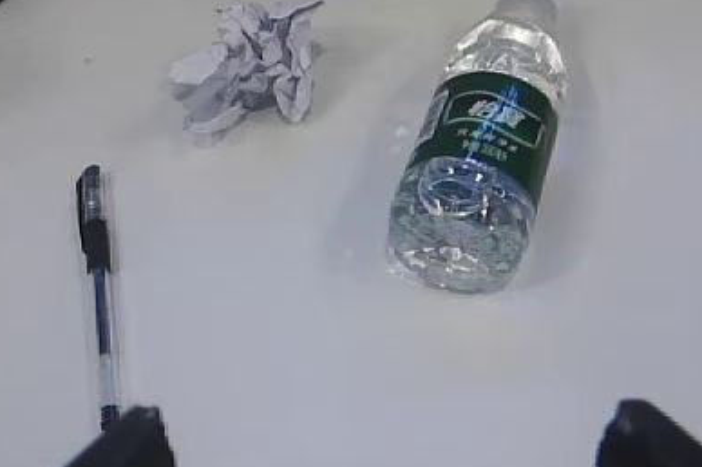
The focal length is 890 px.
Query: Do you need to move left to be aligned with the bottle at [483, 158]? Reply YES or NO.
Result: NO.
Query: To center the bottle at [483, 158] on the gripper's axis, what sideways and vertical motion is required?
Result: Aligning the claw with the bottle at [483, 158] in the gripper's frame takes 4.7 centimetres to the right and 4.6 centimetres down.
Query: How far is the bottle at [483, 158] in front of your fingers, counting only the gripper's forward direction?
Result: For the fingertips to be even with the bottle at [483, 158], the arm must advance 24.5 centimetres.
